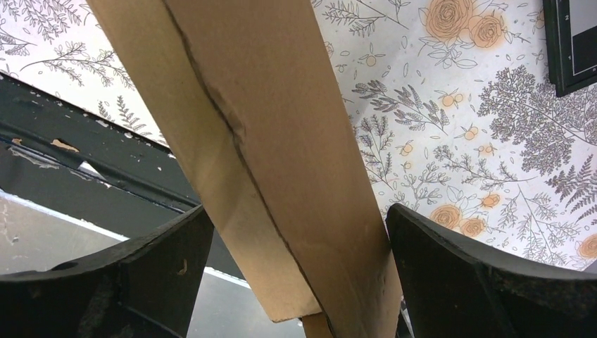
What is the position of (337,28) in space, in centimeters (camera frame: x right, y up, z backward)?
(3.2, 12.7, -26.8)

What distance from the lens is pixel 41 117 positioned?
0.286 m

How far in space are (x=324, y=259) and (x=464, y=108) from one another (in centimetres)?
27.6

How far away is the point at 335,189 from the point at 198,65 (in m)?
0.064

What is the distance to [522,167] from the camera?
1.106ft

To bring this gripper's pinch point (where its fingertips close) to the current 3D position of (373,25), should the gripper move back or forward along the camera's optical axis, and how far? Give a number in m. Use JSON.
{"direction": "forward", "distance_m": 0.119}

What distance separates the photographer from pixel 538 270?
0.217 feet

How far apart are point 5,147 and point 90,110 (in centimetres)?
9.4

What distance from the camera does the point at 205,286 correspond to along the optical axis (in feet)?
1.254

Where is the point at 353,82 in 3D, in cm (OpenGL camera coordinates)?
(5.0, 8.6, -28.8)

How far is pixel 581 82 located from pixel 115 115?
1.434ft

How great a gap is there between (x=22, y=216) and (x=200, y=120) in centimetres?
38.0

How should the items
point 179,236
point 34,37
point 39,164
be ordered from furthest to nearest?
1. point 39,164
2. point 34,37
3. point 179,236

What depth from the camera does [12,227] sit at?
0.332 meters

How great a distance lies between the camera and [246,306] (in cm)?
40.0

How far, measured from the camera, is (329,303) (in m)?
0.095

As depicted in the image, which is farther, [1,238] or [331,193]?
[1,238]

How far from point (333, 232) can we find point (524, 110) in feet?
1.017

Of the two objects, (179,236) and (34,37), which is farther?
(34,37)

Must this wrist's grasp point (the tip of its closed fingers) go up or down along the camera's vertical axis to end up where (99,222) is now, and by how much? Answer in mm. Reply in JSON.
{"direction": "down", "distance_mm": 38}

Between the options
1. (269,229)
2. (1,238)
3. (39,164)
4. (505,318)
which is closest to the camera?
(505,318)

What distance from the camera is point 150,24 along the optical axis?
0.068 metres

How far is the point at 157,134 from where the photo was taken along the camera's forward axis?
300mm

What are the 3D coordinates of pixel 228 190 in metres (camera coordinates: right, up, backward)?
(-0.020, -0.005, -0.082)

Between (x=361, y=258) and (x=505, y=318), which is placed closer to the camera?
(x=505, y=318)

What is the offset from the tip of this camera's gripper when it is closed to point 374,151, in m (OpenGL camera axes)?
(0.078, 0.040, -0.170)

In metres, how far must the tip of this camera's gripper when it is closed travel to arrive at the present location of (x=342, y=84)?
0.177
